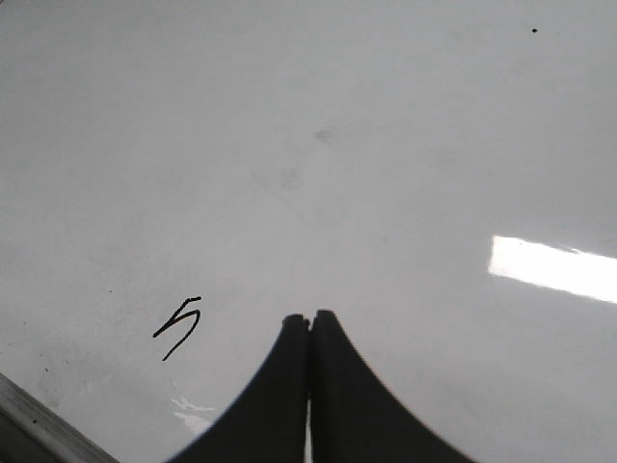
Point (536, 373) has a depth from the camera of 26.1 centimeters.
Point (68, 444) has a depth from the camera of 33.1 centimeters.
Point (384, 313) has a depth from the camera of 30.6 centimeters.
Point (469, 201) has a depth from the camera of 31.8 centimeters.
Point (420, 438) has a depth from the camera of 6.6 centimeters.
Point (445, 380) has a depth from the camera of 27.6 centimeters.
